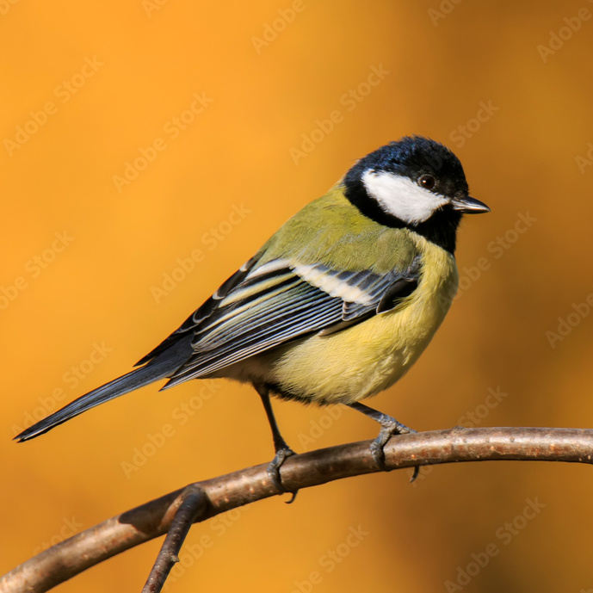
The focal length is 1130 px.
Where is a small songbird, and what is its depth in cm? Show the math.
Position in the image: (325, 294)
Endpoints: (19, 439), (466, 194)
Size in the image = sqrt((466 - 19)**2 + (439 - 194)**2) = 510 px
Real size ~ 13.0 cm
Distance from the camera = focal length * real size / size in the image = 1130 * 13.0 / 510 = 28.8 cm
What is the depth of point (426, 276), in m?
0.290
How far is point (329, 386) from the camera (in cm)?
27.7
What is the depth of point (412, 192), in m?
0.304
